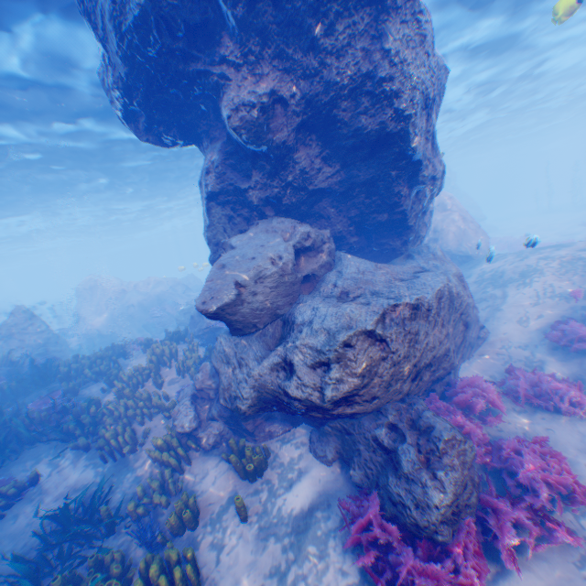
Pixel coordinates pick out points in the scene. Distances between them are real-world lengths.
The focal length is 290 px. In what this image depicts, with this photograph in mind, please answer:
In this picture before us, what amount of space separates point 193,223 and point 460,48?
5699 cm

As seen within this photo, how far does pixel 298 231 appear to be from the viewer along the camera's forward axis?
24.2 feet

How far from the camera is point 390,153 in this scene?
6.79 meters

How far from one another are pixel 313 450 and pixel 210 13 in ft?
30.4

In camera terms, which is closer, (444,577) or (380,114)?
(444,577)

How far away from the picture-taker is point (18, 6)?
8109 mm

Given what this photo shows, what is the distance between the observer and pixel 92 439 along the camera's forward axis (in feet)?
26.1

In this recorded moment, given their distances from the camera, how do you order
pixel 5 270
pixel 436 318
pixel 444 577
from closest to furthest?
pixel 444 577 < pixel 436 318 < pixel 5 270

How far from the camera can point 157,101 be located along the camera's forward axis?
680 centimetres

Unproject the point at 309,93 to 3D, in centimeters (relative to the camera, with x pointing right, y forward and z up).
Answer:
(35, 635, 432)

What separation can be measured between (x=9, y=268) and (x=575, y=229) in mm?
100715

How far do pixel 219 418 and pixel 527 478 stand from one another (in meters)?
6.37

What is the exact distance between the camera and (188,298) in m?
23.8

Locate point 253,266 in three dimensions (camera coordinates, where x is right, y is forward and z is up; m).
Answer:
(-0.88, 6.49, 0.58)

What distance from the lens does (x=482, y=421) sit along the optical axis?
6.65 meters

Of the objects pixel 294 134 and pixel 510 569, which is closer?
pixel 510 569

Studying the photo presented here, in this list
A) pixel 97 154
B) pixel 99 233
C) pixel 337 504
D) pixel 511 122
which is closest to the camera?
pixel 337 504

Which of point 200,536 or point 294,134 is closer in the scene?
point 200,536

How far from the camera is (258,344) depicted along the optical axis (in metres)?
6.26

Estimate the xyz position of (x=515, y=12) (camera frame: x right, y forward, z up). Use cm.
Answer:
(1036, 1367, 1310)

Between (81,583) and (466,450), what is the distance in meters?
6.96

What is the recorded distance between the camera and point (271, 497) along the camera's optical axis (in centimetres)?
587

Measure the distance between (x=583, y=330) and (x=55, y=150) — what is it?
24.8 metres
